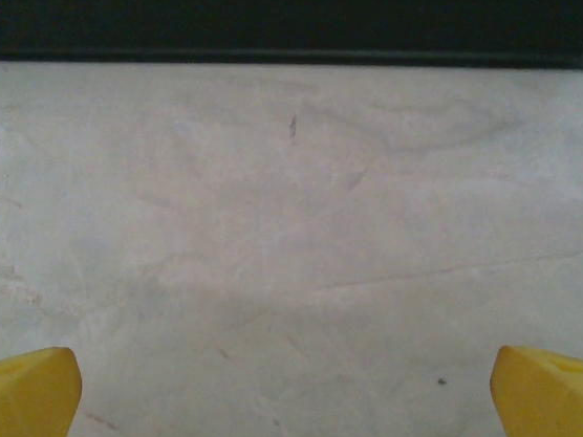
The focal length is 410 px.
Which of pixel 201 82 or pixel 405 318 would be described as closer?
pixel 405 318

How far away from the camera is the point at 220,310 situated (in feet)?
0.48

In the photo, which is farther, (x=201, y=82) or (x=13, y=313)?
(x=201, y=82)

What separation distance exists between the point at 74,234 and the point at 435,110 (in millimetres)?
172

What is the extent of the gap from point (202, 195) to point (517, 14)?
0.17 meters

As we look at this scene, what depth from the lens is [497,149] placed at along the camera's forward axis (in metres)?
0.18

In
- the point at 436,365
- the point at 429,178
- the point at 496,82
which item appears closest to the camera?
the point at 436,365

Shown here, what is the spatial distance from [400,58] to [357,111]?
4.1 centimetres

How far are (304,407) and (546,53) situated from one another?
7.94 inches

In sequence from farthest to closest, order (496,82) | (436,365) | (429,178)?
(496,82) > (429,178) > (436,365)

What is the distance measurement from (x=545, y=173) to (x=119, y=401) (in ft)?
0.61

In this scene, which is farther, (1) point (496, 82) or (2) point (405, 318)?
(1) point (496, 82)

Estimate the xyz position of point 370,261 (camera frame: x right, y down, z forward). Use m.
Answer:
(0.030, 0.016, 0.156)

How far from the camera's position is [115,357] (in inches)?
5.51

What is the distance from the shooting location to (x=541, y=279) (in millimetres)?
149

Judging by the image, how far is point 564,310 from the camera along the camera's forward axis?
0.468ft

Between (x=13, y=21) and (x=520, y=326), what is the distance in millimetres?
281

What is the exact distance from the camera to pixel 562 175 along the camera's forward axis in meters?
0.17

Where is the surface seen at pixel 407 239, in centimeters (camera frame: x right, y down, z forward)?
(4.5, 0.8, 16.0)

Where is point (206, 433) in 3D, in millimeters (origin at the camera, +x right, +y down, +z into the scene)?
(-26, 66, 126)

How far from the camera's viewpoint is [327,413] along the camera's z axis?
0.420 ft

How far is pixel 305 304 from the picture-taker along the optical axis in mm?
148

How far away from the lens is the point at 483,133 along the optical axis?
189mm
